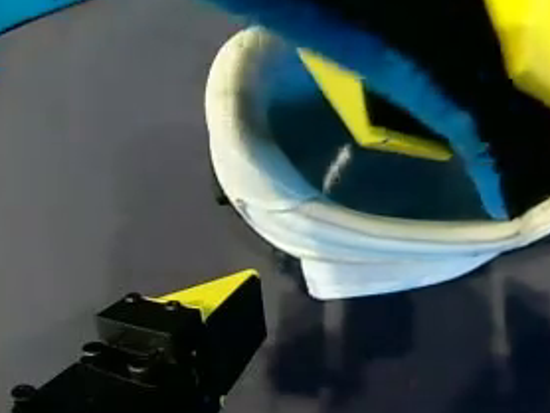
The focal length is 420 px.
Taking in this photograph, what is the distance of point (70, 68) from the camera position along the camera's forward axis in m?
0.305

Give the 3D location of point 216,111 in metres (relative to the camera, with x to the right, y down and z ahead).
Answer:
(-0.015, -0.022, 0.102)

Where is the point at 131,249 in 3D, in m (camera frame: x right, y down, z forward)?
(-0.085, 0.028, 0.236)

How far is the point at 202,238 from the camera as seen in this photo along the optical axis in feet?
0.735

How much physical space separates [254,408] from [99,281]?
0.114 metres

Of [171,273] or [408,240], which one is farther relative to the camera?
[171,273]

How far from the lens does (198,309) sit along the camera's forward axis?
0.093 metres

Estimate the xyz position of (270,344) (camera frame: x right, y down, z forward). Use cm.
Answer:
(-0.6, 6.7, 19.9)

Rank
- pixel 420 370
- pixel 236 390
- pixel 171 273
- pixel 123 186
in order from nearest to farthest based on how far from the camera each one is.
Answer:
pixel 420 370, pixel 236 390, pixel 171 273, pixel 123 186

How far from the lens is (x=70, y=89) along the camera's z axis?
0.296 meters

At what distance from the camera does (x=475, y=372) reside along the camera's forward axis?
16.5 centimetres

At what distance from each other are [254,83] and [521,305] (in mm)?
153

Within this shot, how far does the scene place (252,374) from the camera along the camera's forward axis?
0.197 meters

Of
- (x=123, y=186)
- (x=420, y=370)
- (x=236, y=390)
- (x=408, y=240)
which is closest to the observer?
(x=408, y=240)

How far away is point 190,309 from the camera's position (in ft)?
0.299

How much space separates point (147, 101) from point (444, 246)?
21.9 centimetres

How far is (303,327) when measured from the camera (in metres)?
0.196

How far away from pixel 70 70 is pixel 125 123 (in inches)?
3.78

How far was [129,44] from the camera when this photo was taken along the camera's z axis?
0.948ft

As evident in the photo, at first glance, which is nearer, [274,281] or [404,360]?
[404,360]

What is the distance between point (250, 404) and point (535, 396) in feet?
0.437

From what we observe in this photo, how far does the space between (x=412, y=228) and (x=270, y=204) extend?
39 mm

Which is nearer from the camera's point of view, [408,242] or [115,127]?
[408,242]
